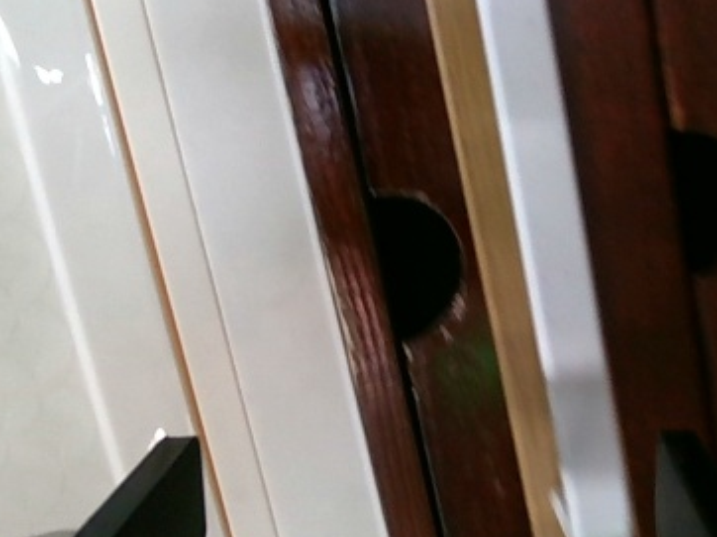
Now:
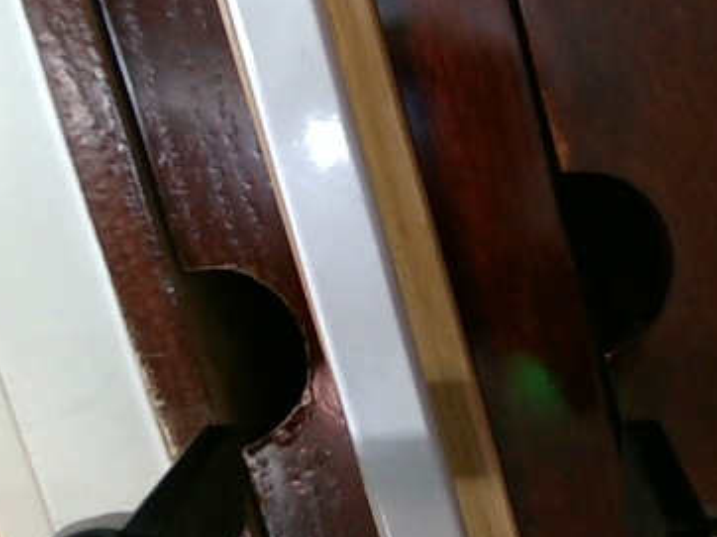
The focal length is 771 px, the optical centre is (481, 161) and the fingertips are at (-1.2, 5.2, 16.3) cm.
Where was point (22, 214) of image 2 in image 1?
[243, 141]
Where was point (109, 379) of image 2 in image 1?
[303, 282]
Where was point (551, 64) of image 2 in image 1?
[674, 44]
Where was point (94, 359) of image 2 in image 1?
[291, 265]
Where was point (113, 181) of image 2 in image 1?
[322, 118]
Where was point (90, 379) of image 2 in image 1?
[286, 282]
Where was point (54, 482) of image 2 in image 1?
[247, 365]
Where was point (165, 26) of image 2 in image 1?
out of view
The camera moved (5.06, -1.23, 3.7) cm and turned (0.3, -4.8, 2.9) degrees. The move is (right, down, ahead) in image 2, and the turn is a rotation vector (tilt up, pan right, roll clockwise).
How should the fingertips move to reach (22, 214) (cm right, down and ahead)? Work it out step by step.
Same point in image 1: (243, 141)
Lens distortion: small
Without the rotation = (243, 141) rotated by (-0.3, 4.8, -2.9) degrees = (312, 156)
Disparity in x = 312 − 22 = 290 px
Pixels from centre = 312 − 481 = -169 px
Depth = (focal length × move right − pixels from centre × move ahead) / disparity = (771 × 5.06 − (-169) × 3.7) / 290 = (3901.26 − (-625.3)) / 290 = 4526.56 / 290 = 15.6 cm
Right of the camera = (x − centre x) × depth / focal length = (22 − 481) × 15.6 / 771 = -9.3 cm
Down from the camera = (y − centre y) × depth / focal length = (214 − 161) × 15.6 / 771 = 1.1 cm
From the fingertips = (right, down, depth) − fingertips = (-9.3, 1.1, 15.6) − (-1.2, 5.2, 16.3) = (-8.1, -4.1, -0.7) cm
Would closing now pinch that exact spot? no
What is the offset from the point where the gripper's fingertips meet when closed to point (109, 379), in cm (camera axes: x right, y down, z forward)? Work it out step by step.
Same point in image 1: (303, 282)
Lens distortion: small
Without the rotation = (303, 282) rotated by (-0.3, 4.8, -2.9) degrees = (376, 291)
Disparity in x = 376 − 109 = 267 px
Pixels from centre = 376 − 481 = -105 px
Depth = (focal length × move right − pixels from centre × move ahead) / disparity = (771 × 5.06 − (-105) × 3.7) / 267 = (3901.26 − (-388.5)) / 267 = 4289.76 / 267 = 16.1 cm
Right of the camera = (x − centre x) × depth / focal length = (109 − 481) × 16.1 / 771 = -7.8 cm
Down from the camera = (y − centre y) × depth / focal length = (379 − 161) × 16.1 / 771 = 4.6 cm
From the fingertips = (right, down, depth) − fingertips = (-7.8, 4.6, 16.1) − (-1.2, 5.2, 16.3) = (-6.6, -0.6, -0.2) cm
Would closing now pinch that exact spot? no
